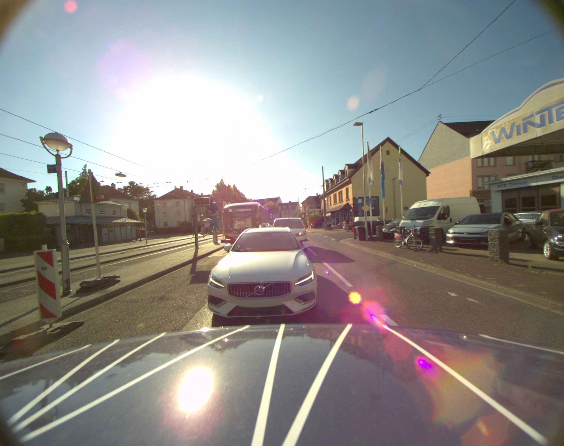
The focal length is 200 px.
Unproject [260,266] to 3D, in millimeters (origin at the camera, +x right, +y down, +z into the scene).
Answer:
(-407, 736, 3533)

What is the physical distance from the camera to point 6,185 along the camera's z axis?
96.5ft

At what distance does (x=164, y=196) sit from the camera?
59422 millimetres

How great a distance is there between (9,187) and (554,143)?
55557mm

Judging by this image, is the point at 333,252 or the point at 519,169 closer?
the point at 333,252

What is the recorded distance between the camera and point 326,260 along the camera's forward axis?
28.3 feet

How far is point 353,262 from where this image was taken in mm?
8133

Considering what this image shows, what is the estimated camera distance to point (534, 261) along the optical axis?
6.32 meters

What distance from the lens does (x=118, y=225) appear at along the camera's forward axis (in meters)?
27.9

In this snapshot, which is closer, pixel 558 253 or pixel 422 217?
pixel 558 253

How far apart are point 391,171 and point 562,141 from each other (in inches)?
929

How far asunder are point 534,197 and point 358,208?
16.3 metres

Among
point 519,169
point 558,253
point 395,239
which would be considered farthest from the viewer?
point 519,169

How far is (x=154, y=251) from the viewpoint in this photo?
13.8 meters

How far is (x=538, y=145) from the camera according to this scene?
22.9 ft

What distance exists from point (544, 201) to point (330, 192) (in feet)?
89.9

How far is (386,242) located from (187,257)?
12.3 metres

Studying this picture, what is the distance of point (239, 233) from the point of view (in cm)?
1401

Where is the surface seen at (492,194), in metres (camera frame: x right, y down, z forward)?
(18.02, -2.61, 17.06)

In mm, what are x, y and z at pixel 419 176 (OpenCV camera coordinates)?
(19974, -7204, 29094)

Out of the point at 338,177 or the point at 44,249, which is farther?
the point at 338,177

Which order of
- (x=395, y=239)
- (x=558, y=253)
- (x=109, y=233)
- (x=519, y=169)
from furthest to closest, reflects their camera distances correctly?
(x=519, y=169)
(x=109, y=233)
(x=395, y=239)
(x=558, y=253)

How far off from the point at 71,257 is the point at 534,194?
108 feet
